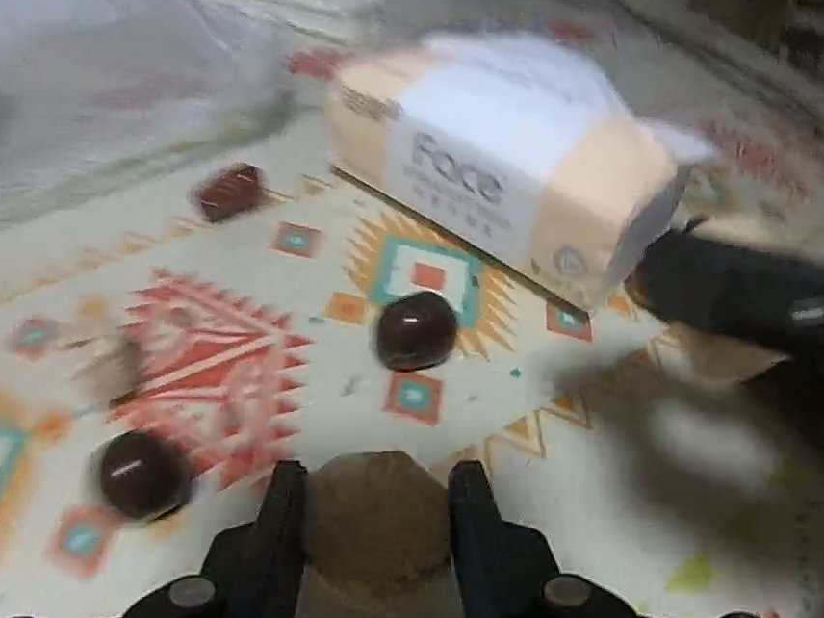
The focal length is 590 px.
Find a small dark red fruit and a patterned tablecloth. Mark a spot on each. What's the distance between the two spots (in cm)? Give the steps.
Small dark red fruit: at (228, 191), depth ≈ 23.8 cm
Patterned tablecloth: at (213, 347), depth ≈ 20.1 cm
Difference across the image ≈ 6.4 cm
Depth difference = 23.8 − 20.1 = 3.7 cm
Straight-line distance = √(difference across the image² + depth difference²) = √(6.4² + 3.7²) = 7.4 cm
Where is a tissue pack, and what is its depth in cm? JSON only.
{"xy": [502, 164], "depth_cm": 20.0}
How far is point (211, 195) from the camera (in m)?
0.236
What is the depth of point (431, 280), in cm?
23.0
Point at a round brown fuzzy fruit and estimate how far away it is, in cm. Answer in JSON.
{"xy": [375, 529], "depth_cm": 10.4}
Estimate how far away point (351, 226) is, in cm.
24.9
